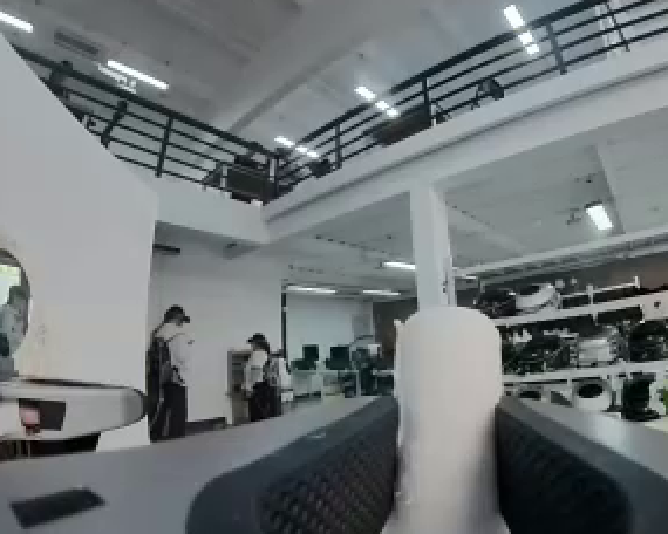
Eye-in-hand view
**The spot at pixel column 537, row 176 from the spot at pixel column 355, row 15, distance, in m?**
3.387

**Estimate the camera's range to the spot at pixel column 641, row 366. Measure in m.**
1.600

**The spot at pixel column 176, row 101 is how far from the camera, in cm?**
718.7

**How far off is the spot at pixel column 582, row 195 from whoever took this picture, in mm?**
3388

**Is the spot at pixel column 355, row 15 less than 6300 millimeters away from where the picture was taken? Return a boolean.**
true

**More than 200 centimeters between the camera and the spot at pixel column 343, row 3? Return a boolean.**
true

